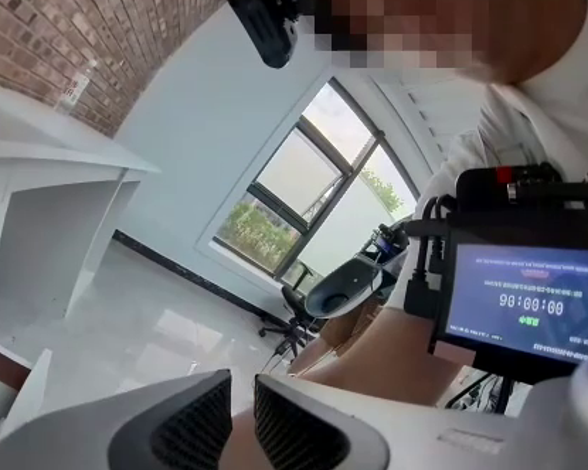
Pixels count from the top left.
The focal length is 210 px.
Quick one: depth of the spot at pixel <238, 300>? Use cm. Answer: 211.3
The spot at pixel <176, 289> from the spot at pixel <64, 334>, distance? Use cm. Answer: 104.7
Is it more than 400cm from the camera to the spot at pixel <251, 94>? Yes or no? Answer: No.
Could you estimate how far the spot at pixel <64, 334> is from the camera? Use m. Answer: 0.478
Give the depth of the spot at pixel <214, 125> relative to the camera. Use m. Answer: 1.650
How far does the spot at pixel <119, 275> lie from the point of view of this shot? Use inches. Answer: 44.1
